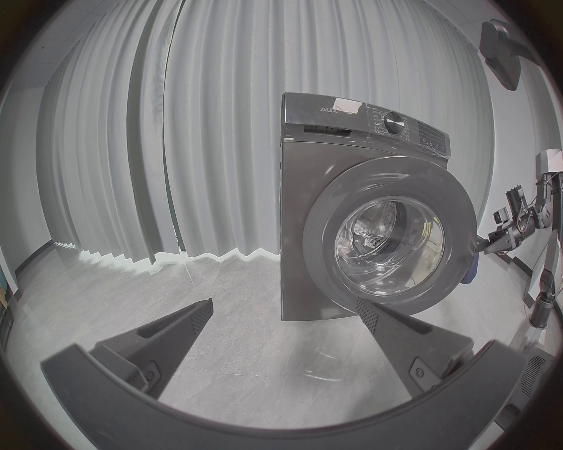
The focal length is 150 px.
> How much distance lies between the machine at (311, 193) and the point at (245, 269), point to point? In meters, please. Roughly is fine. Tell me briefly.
About 0.76 m, straight-line.
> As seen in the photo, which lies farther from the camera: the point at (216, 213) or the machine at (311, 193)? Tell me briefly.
I'd go with the point at (216, 213).
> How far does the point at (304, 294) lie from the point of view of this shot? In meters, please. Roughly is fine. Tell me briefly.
About 0.54 m from the camera.
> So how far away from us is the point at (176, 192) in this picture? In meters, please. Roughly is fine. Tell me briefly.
Around 0.83 m.
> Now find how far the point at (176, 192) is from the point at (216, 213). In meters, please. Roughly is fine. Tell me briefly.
They're about 0.29 m apart.
